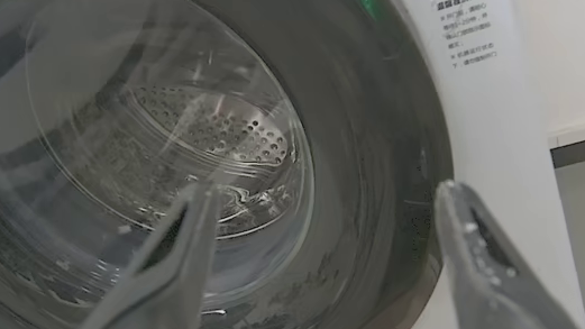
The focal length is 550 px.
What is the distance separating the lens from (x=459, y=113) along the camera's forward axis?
1.240 ft

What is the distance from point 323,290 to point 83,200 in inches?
9.72

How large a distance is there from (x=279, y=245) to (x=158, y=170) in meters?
0.13

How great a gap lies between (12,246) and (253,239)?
22.0 centimetres

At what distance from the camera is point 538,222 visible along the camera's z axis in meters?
0.41

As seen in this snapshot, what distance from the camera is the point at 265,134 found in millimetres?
456

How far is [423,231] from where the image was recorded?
363 mm

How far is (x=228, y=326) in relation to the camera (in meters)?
0.50

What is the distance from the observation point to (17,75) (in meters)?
0.46

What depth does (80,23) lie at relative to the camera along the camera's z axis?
42.5 cm

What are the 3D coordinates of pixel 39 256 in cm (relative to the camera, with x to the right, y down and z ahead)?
(-23.3, 8.5, 52.1)

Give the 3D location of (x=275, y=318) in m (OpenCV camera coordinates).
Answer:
(-0.015, 0.132, 0.476)

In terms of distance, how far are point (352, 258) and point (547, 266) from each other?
15.5 cm

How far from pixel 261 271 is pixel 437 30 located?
0.823 ft

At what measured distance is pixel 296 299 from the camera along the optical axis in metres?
0.46

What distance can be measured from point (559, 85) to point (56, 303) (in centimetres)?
83.6

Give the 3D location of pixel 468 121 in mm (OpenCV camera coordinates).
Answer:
(122, -30, 379)

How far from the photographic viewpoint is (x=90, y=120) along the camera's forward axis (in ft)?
1.61
